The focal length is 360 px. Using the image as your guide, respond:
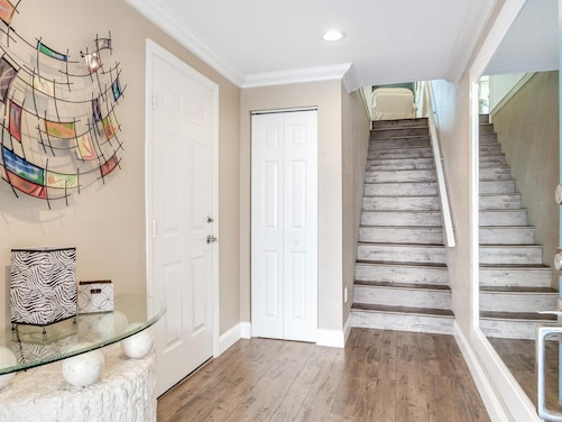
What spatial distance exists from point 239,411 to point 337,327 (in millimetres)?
1211

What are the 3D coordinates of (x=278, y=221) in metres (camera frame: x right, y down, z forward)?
(-0.01, 0.10, 3.27)

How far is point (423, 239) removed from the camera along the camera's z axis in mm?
4045

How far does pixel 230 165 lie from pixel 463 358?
2434 millimetres

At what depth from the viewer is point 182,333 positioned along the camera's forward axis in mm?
2492

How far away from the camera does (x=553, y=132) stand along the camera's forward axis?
1.78 metres

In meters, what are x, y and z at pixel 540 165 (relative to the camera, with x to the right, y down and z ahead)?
(1.49, -0.26, 2.01)

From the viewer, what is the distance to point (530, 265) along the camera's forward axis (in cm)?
211

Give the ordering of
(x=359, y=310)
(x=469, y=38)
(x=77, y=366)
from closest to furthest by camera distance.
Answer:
1. (x=77, y=366)
2. (x=469, y=38)
3. (x=359, y=310)

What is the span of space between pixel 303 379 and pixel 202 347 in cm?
79

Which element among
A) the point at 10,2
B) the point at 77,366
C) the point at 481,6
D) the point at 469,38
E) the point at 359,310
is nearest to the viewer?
the point at 77,366

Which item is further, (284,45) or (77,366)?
(284,45)

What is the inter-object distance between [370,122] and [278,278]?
3.65 metres

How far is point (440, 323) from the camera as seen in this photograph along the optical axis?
10.8ft

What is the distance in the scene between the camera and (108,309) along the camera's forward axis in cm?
154

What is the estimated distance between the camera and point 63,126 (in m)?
1.59

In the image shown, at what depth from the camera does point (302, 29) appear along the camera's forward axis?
2.37 meters

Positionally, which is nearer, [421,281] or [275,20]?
[275,20]

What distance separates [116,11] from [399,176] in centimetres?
391

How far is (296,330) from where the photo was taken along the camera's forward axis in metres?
3.21

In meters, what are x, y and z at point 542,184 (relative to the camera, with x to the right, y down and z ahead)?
(1.48, -0.15, 1.97)

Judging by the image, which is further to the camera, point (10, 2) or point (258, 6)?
point (258, 6)

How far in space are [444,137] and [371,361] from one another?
252 centimetres
